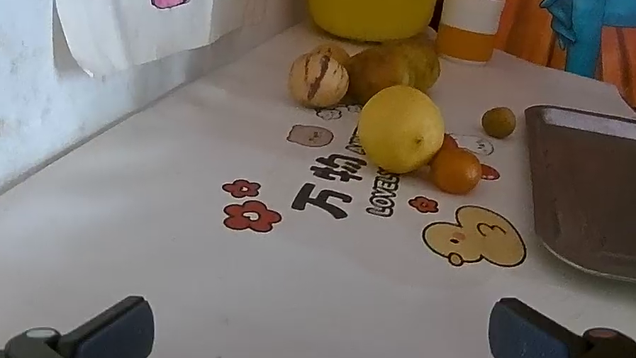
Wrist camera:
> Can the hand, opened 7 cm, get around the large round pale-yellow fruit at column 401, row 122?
yep
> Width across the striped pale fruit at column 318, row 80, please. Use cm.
Looks like 4.8 cm.
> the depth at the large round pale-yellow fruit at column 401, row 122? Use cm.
The depth is 32.2 cm.
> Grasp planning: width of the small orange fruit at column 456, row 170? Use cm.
The small orange fruit at column 456, row 170: about 3.3 cm.
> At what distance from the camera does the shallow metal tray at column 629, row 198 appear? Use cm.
Close to 35.4 cm.
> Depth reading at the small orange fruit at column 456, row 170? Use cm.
Depth: 32.2 cm.
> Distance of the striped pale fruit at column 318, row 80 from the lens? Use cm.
That's 41.3 cm.
